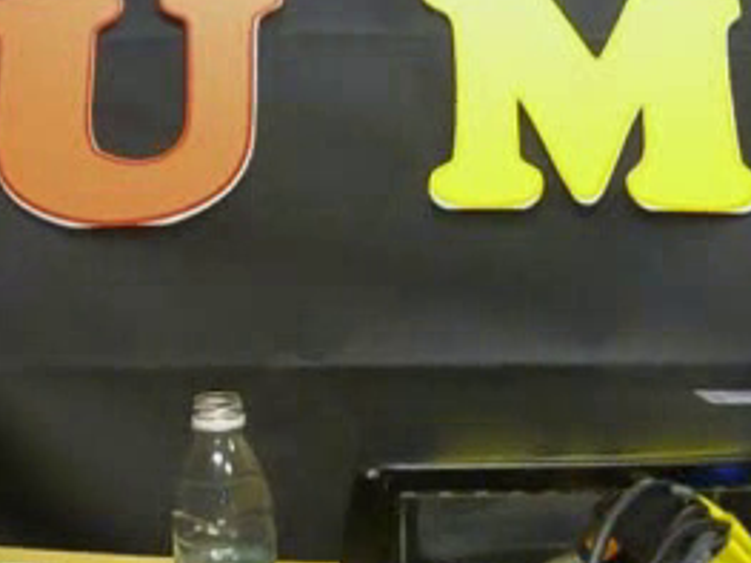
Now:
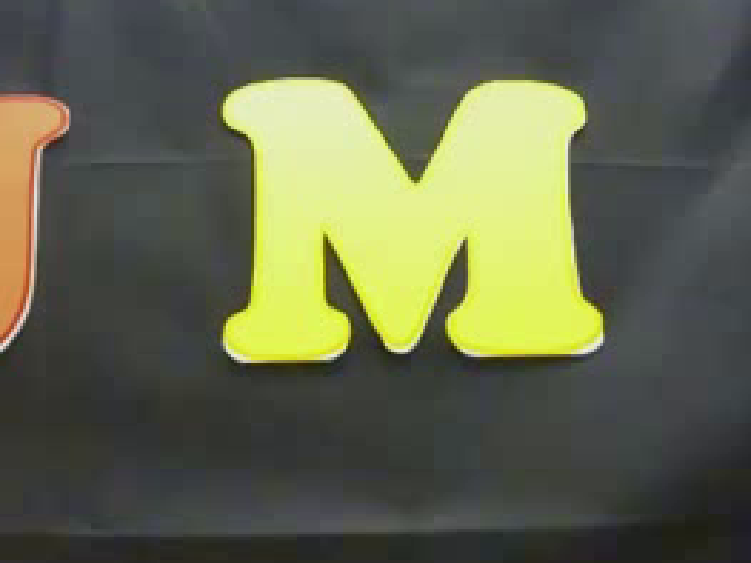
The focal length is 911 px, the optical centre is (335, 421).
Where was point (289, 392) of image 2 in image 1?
[486, 239]
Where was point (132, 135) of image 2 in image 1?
[339, 11]
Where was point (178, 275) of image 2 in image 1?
[384, 134]
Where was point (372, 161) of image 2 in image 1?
[558, 39]
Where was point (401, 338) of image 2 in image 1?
[587, 192]
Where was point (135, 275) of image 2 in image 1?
[344, 133]
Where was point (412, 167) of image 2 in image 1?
[593, 45]
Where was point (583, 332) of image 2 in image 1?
[744, 194]
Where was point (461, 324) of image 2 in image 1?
[639, 181]
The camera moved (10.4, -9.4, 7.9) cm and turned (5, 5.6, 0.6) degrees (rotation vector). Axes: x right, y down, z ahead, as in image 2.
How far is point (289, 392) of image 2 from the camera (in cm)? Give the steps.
In image 1: (486, 239)
Lens distortion: too large to triangulate
Depth ≈ 81.7 cm
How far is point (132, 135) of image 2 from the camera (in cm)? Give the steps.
In image 1: (339, 11)
Lens distortion: too large to triangulate
Depth ≈ 79.0 cm
